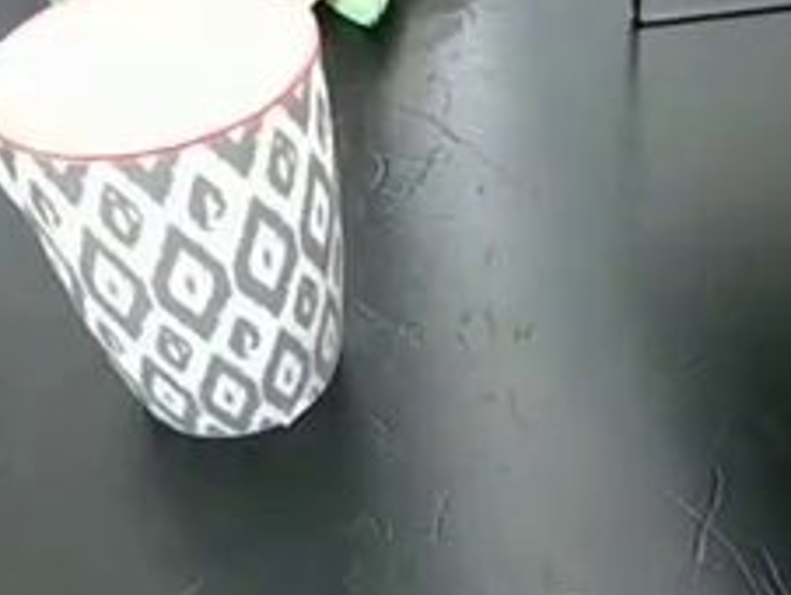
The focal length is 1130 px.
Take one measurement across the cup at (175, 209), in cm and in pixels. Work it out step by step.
Actual size ≈ 8.0 cm
Opposite edges: (62, 282), (328, 113)
Apparent size = √((328 - 62)² + (282 - 113)²) = 315 px
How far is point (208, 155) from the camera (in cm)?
25.6
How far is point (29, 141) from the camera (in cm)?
25.7
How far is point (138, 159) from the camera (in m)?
0.252
